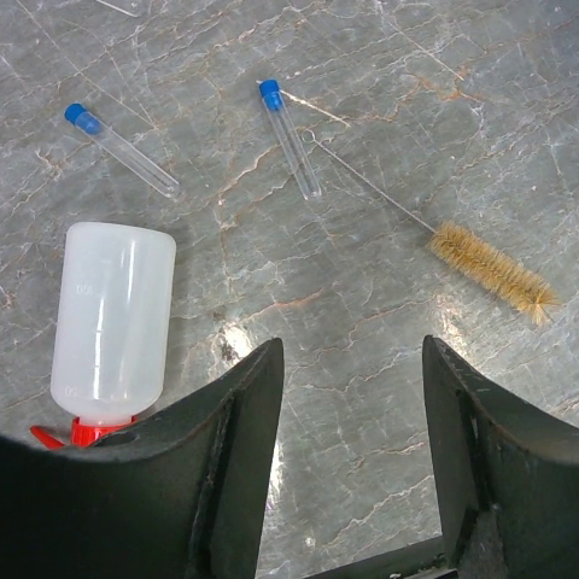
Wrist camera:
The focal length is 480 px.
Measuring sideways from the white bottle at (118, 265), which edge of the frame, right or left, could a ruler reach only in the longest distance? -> Right.
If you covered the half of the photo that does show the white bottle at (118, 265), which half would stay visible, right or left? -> Right.
